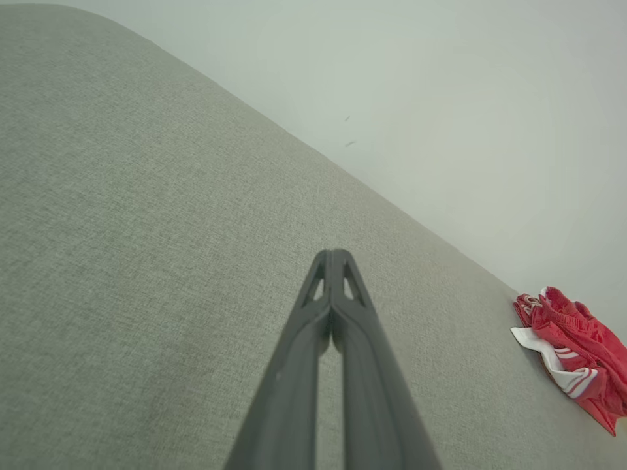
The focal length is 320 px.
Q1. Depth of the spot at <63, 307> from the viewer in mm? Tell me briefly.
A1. It's about 155 mm away.

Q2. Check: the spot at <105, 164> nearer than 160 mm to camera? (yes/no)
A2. no

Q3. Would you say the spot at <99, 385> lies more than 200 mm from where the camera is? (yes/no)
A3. no

